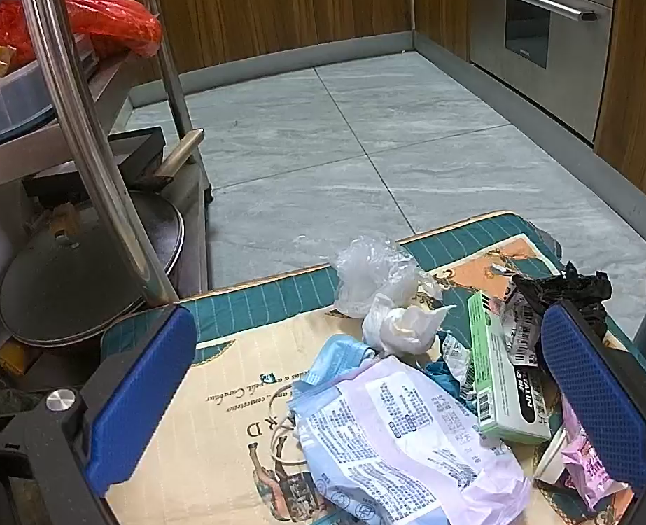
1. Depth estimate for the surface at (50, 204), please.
About 75.3 cm
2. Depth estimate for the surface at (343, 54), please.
About 161.5 cm
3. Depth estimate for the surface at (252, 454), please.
About 34.4 cm
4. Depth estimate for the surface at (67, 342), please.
About 46.4 cm
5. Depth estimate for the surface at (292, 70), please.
About 161.8 cm
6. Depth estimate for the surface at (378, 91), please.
About 139.0 cm
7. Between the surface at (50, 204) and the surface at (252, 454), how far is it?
About 69.7 cm
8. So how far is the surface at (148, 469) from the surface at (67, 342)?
About 21.9 cm
